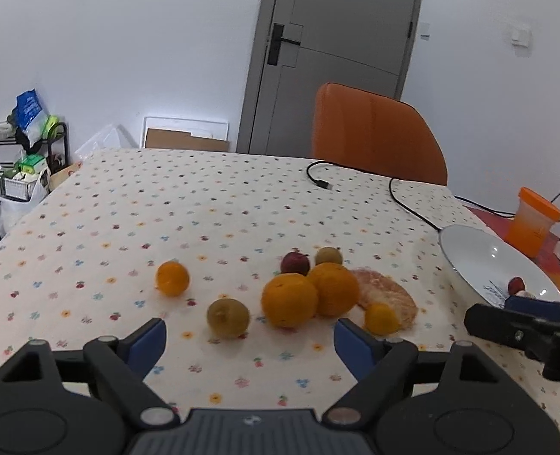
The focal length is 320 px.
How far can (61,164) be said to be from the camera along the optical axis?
4.956 ft

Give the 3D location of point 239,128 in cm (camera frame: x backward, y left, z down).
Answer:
(-167.9, 21.4, -54.5)

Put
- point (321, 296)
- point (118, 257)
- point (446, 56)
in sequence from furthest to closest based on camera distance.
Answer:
point (446, 56) > point (118, 257) > point (321, 296)

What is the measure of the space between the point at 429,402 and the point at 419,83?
1.852 metres

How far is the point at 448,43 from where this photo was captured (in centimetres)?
124.5

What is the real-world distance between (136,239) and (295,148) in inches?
62.78

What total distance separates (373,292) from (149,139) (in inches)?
63.15

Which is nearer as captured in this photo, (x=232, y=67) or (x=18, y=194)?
(x=18, y=194)

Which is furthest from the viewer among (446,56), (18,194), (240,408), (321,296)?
(446,56)

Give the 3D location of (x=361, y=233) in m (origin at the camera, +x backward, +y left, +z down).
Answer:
(-0.372, -0.096, 0.006)

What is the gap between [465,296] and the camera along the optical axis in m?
0.263

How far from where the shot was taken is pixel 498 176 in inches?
40.38

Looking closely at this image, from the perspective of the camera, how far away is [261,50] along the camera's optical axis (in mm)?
1486

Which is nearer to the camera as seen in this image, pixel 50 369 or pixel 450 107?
pixel 50 369

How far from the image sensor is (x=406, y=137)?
0.789 meters

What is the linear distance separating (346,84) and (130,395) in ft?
6.031

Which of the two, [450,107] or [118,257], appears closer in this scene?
[118,257]

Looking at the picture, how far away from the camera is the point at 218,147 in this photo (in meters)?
1.662

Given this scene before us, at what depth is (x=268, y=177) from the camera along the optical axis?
473 mm

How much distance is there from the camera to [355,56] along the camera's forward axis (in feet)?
5.138

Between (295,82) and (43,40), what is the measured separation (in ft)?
4.817

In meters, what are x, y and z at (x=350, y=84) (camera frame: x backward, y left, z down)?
(-1.645, -0.409, -0.803)

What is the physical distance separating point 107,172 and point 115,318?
0.272 meters
